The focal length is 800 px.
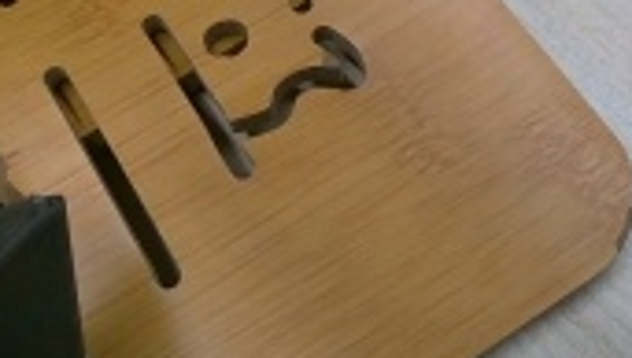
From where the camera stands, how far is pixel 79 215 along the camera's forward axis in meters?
0.10

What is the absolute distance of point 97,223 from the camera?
3.94 inches

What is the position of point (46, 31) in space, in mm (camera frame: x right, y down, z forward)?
(-39, -21, 120)

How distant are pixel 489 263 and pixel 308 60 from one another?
0.04 m

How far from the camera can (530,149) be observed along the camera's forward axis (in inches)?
4.20

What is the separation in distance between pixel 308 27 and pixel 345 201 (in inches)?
1.08

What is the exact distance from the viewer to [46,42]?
0.391 ft

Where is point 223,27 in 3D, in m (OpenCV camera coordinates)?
(-0.013, -0.022, 0.119)

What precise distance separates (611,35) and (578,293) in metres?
0.04

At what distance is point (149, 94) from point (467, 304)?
5.3 cm

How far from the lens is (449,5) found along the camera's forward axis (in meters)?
0.12

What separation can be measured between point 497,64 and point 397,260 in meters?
0.03

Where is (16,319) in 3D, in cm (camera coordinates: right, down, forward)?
(-2.6, 1.2, 7.4)

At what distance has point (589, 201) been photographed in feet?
0.34

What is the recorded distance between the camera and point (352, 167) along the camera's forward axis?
4.25 inches

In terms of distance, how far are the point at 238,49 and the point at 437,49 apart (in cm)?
2.9

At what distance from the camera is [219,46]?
12.0cm

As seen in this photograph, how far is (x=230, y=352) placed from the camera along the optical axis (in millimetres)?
100
